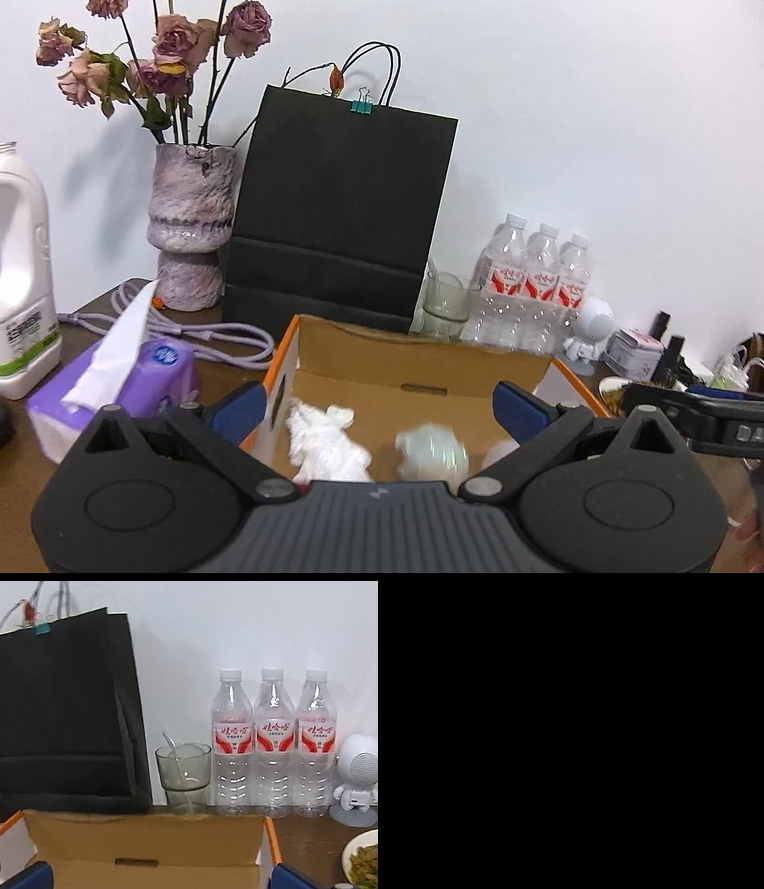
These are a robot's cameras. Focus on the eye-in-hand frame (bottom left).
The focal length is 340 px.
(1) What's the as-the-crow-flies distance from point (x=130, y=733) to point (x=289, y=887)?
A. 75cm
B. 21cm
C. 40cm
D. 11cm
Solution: C. 40cm
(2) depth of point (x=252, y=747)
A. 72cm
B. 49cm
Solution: B. 49cm
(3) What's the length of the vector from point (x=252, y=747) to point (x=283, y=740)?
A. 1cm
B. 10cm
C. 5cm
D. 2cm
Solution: C. 5cm
